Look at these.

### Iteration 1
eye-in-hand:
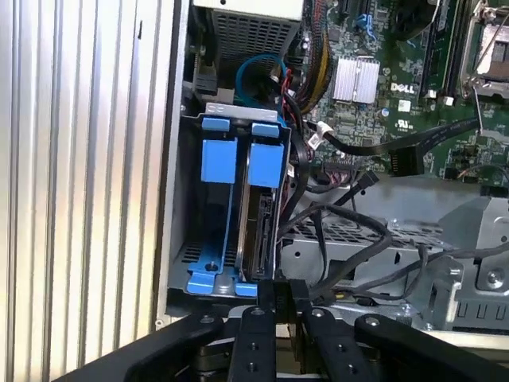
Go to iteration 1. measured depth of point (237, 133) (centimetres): 20
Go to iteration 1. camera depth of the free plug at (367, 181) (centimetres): 31

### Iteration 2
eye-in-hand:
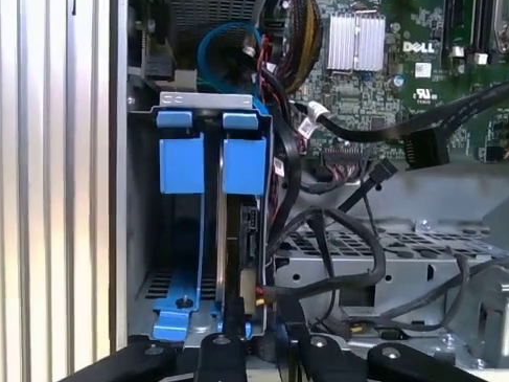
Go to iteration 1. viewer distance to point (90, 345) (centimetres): 36
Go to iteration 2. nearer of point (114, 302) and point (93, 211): point (114, 302)
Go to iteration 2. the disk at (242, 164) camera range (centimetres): 20
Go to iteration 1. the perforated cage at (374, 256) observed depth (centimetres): 27
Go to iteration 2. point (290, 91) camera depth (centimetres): 28
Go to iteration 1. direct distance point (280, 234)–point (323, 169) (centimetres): 11
